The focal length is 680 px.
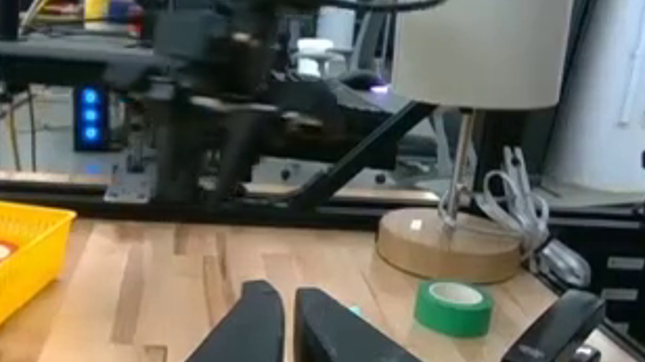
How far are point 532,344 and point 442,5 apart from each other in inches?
11.41

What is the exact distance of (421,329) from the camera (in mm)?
542

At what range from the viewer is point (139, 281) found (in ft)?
1.81

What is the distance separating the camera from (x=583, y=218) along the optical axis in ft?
2.62

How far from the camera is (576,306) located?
1.655ft

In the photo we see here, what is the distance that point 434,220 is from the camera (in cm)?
69.6

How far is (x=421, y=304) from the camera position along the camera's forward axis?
0.55 m

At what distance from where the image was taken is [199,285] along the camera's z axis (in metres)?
0.56

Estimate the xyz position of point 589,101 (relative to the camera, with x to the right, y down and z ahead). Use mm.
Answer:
(1389, -418, 3820)

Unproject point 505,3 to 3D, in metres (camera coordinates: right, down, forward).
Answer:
(0.147, -0.146, 0.586)

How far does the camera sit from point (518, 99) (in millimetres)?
607

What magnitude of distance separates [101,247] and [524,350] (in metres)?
0.36

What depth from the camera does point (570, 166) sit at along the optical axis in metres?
3.90

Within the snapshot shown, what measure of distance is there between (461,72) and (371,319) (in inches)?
8.90

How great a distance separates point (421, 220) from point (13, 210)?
387 mm

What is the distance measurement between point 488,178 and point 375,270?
0.588 ft

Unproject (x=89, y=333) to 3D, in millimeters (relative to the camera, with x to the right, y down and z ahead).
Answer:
(-168, 110, 469)
